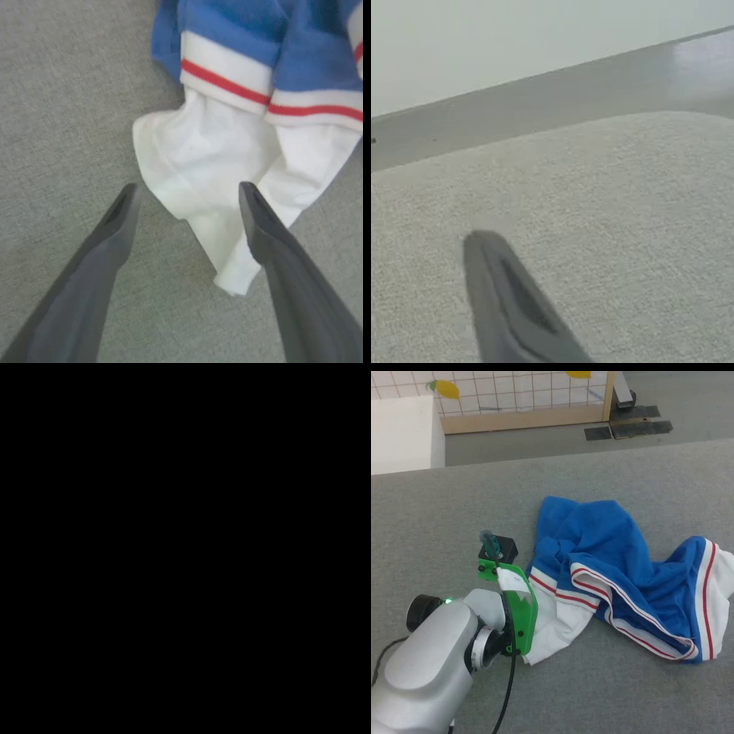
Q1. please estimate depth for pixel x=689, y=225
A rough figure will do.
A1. 376 millimeters

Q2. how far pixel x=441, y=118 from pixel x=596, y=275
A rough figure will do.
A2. 925 millimeters

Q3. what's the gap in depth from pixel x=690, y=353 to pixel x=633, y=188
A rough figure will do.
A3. 108 millimeters

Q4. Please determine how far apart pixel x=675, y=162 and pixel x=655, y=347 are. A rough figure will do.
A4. 165 millimeters

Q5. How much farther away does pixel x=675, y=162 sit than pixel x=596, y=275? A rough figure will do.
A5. 103 millimeters

